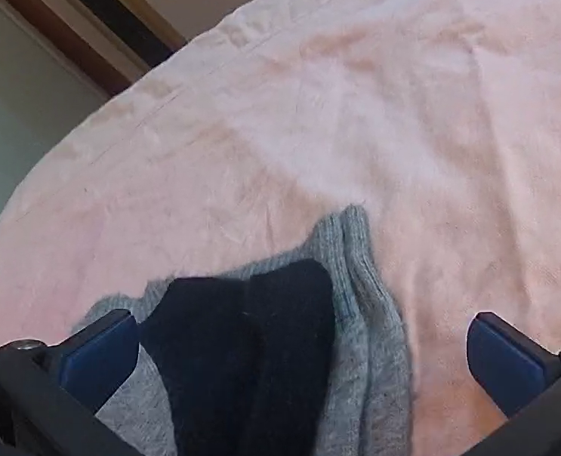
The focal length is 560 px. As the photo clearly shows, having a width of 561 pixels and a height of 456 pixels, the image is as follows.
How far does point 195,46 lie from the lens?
2.066ft

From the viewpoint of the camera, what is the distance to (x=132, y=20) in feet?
4.05

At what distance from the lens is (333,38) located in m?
0.37

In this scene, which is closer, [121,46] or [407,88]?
[407,88]

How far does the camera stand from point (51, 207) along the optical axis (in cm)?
63.0

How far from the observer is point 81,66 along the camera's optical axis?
157.4cm

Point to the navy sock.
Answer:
(251, 346)

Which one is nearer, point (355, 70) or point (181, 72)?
point (355, 70)

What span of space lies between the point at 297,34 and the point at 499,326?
1.159 feet

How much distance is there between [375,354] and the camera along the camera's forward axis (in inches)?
7.02

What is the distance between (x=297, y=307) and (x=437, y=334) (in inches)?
2.24

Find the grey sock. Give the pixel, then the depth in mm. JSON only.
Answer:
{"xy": [371, 323], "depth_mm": 192}

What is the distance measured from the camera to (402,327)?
7.28 inches

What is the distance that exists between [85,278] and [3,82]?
1162 millimetres

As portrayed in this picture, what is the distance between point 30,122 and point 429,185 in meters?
1.38

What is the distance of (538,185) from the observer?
0.18 metres

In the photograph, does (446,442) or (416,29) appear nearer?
(446,442)

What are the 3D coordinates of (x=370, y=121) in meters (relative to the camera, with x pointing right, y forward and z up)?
(0.046, 0.281, 0.054)

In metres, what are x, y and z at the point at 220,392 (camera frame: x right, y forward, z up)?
(-0.021, 0.193, -0.058)
